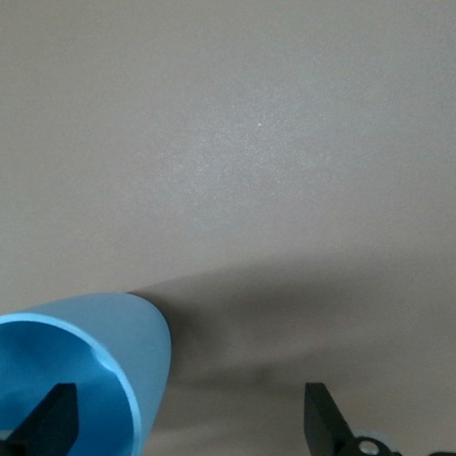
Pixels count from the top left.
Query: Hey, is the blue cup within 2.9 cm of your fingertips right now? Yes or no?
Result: no
